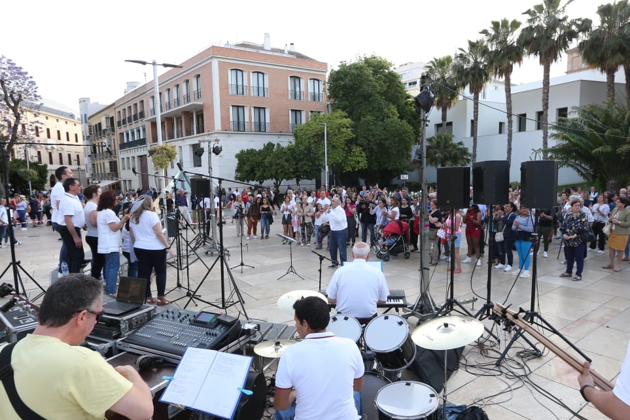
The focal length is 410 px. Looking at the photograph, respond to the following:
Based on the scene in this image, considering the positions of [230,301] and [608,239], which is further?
[608,239]

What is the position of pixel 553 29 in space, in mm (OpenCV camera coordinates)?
(12562, -9525, 21175)

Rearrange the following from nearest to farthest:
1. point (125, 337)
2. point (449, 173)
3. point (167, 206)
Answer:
1. point (125, 337)
2. point (449, 173)
3. point (167, 206)

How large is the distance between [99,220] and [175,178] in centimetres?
452

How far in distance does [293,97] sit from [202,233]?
988 inches

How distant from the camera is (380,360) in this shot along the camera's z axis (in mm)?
3981

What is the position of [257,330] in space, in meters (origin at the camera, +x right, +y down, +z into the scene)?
(-0.64, 1.36, 4.66)

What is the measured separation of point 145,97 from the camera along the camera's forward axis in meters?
43.2

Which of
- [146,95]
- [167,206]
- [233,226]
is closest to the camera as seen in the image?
[167,206]

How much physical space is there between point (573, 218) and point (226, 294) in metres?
7.19

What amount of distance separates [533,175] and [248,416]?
4273mm

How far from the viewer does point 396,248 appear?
36.6ft

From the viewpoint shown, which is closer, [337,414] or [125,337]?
[337,414]

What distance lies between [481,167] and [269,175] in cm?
2490

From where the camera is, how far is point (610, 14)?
20655mm

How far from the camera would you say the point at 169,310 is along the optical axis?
4.43 m

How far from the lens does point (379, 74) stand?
31.8 meters

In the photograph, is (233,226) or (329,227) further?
(233,226)

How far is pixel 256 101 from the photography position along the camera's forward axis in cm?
3461

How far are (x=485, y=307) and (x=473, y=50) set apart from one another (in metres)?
25.2

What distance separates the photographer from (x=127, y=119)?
47838 millimetres

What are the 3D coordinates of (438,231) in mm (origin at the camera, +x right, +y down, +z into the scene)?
(2969, 509, 9666)

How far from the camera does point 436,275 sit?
890 cm
